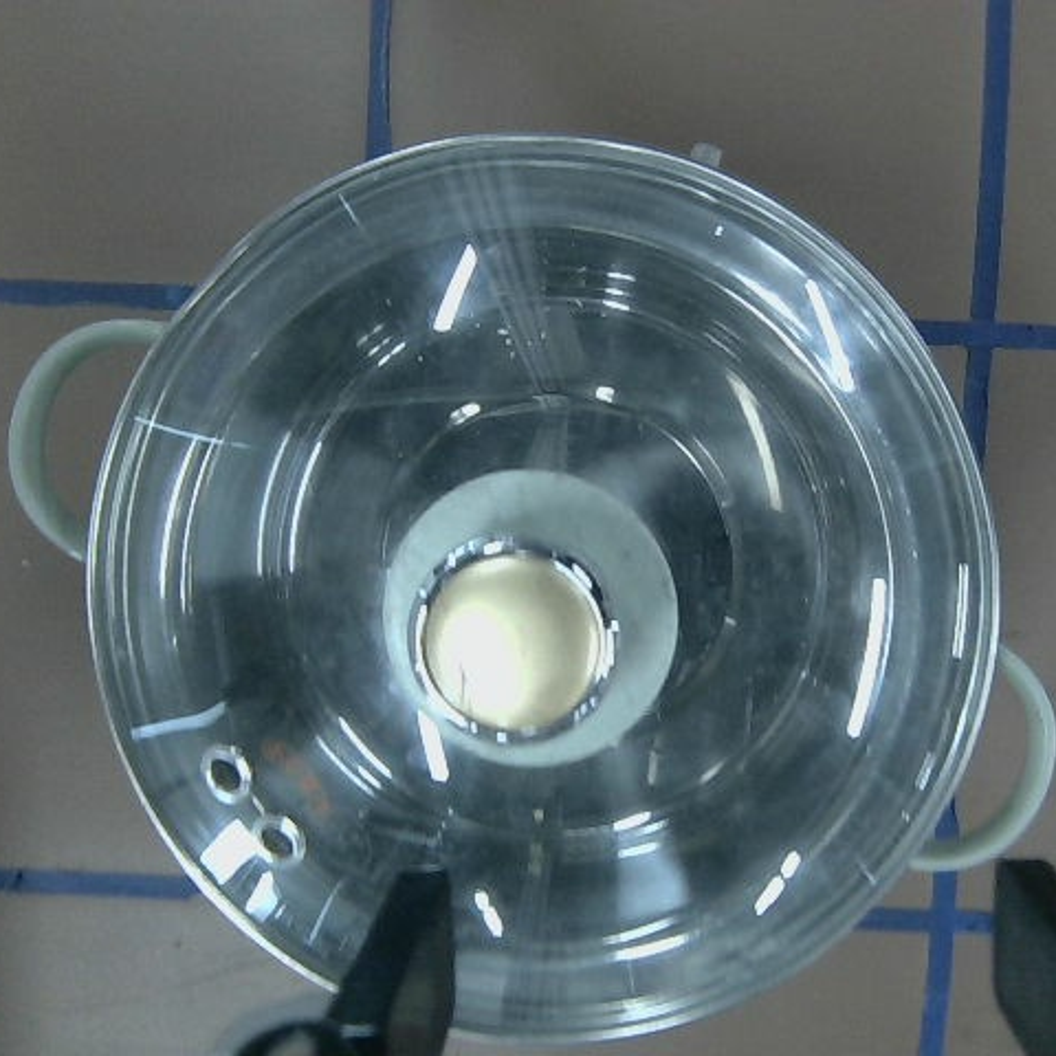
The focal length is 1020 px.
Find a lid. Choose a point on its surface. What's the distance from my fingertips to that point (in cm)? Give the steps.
Where the fingertips would meet: pixel (720, 903), depth: about 16.0 cm
Lid: pixel (542, 544), depth: about 21.9 cm
Forward = object depth - fingertip depth = 21.9 - 16.0 = 5.9 cm
Right of the fingertips: about -3.4 cm
Down from the fingertips: about -5.5 cm
Total distance = sqrt(forward^2 + right^2 + down^2) = sqrt(5.9^2 + (-3.4)^2 + (-5.5)^2) = 8.8 cm
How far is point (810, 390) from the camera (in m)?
0.296
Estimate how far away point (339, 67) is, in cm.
39.5
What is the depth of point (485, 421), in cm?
35.1
